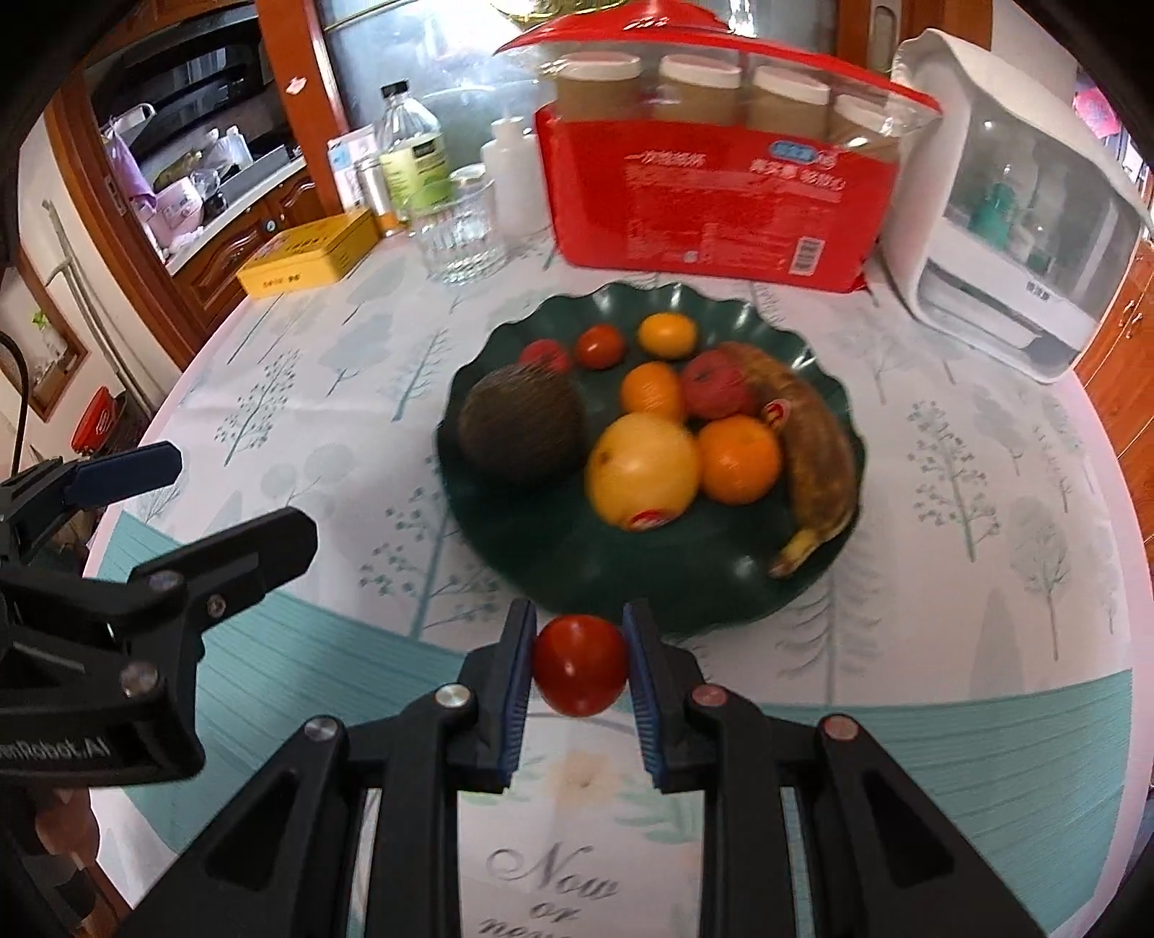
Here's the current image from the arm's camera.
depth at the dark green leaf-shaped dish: 20.4 cm
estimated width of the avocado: 6.1 cm
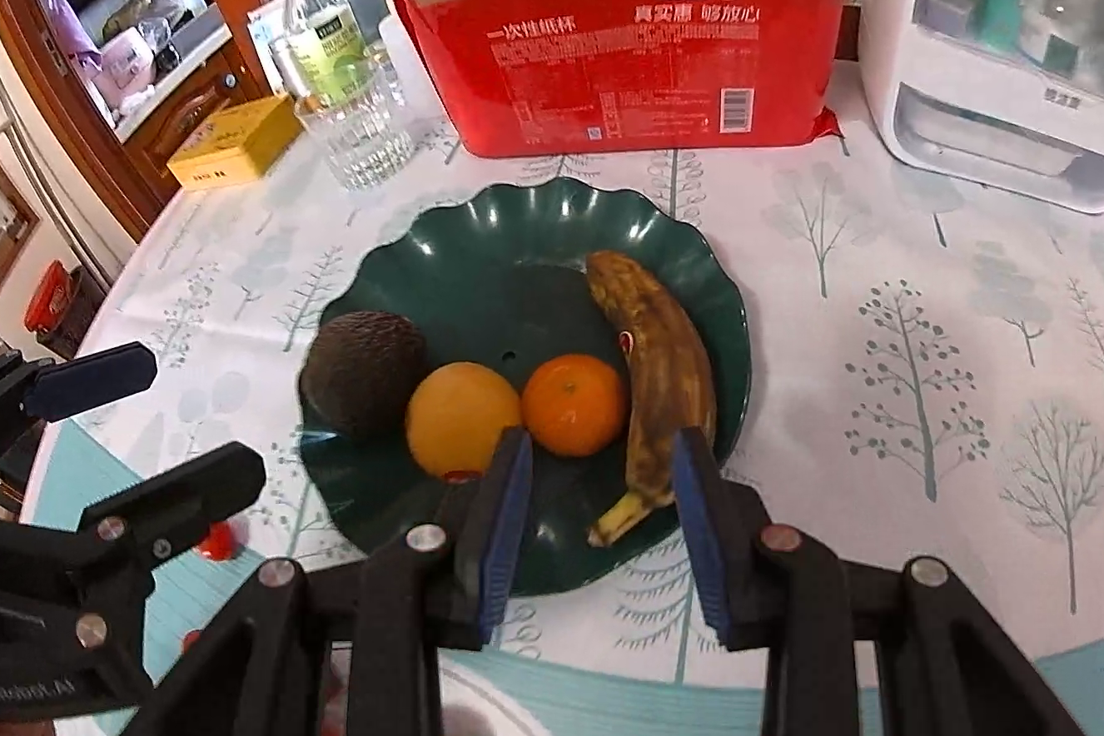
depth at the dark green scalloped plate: 30.1 cm
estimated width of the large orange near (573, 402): 4.6 cm
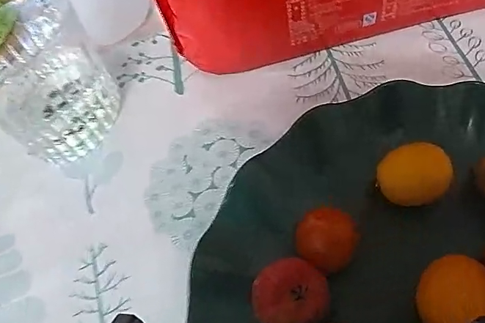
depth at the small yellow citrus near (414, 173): 20.5 cm
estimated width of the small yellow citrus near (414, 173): 3.7 cm
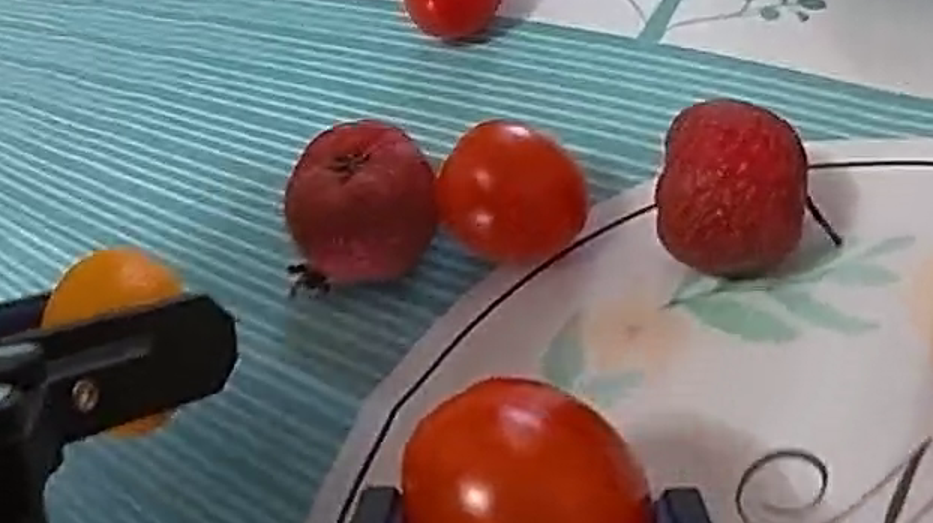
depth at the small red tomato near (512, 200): 17.8 cm
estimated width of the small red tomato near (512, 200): 3.0 cm
